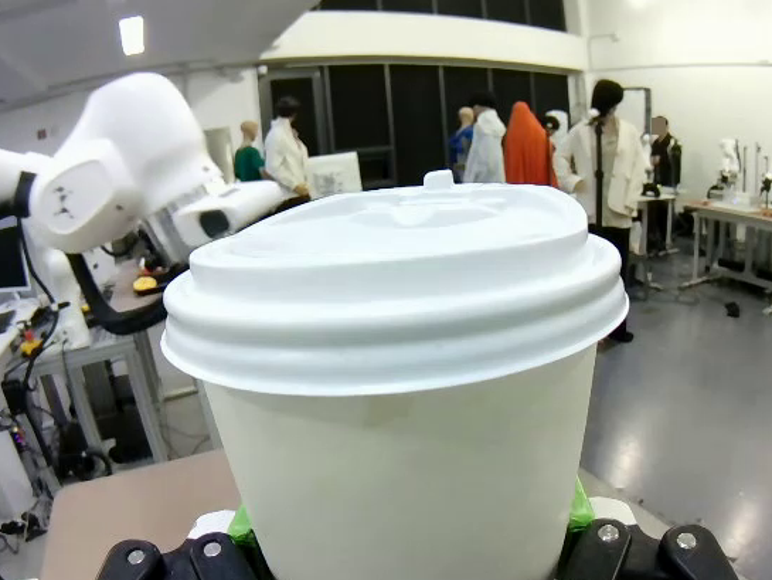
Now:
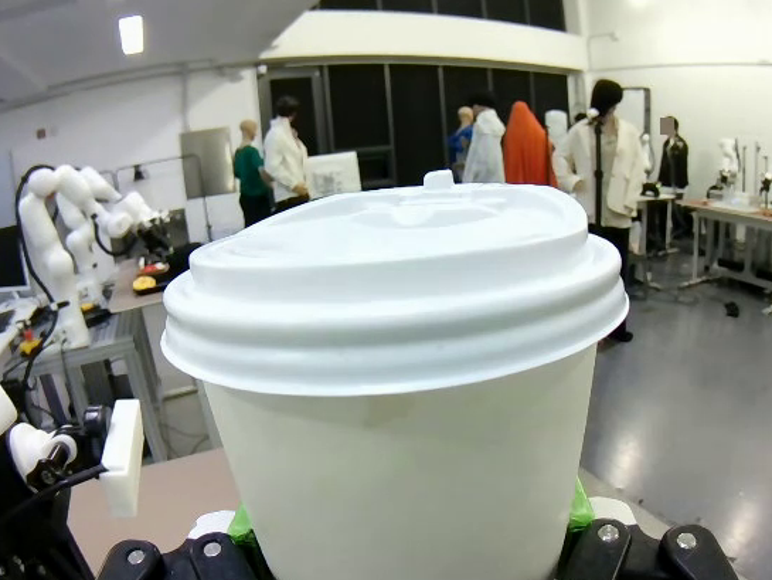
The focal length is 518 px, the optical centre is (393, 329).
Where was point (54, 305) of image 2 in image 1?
[55, 306]
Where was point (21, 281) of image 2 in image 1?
[22, 281]
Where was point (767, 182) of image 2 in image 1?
[767, 182]
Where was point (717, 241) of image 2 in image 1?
[717, 241]
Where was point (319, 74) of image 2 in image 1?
[320, 74]
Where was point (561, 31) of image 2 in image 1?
[562, 32]
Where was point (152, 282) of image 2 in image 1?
[153, 283]
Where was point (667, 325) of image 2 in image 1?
[668, 325]
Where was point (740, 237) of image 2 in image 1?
[740, 237]
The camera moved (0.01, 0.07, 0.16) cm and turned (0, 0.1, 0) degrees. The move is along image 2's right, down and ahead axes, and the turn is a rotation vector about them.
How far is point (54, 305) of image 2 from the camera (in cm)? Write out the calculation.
Same point in image 1: (55, 306)
Lens distortion: too large to triangulate
Depth by eye ≈ 175.5 cm
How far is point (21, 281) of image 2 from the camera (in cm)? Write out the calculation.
Same point in image 1: (22, 281)
Lens distortion: too large to triangulate
Depth by eye ≈ 227.4 cm
